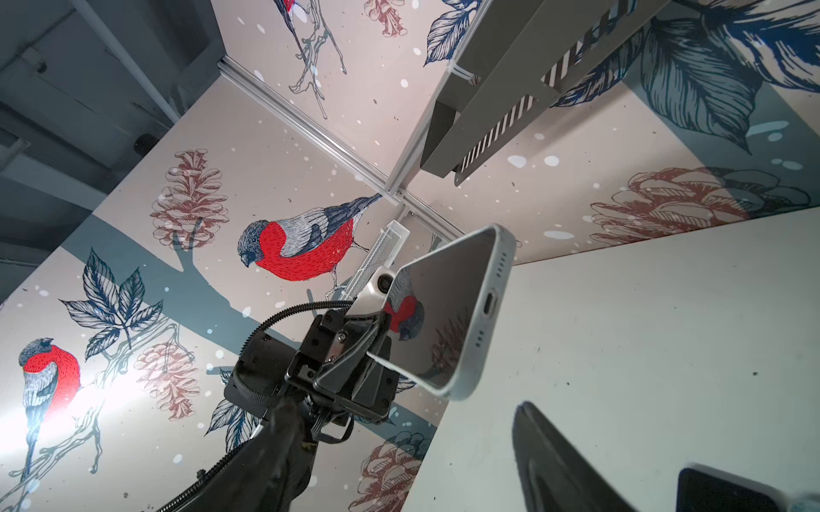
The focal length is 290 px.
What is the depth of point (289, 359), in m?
0.310
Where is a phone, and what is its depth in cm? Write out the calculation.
Location: (445, 294)
Opposite edges: (418, 383), (465, 236)
Apparent size = sqrt((465 - 418)^2 + (383 - 236)^2) = 154 px
True size ≈ 7.1 cm
Distance = focal length * true size / apparent size = 290 * 7.1 / 154 = 13.4 cm
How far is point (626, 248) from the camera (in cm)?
51.7
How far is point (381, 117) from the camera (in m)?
0.639
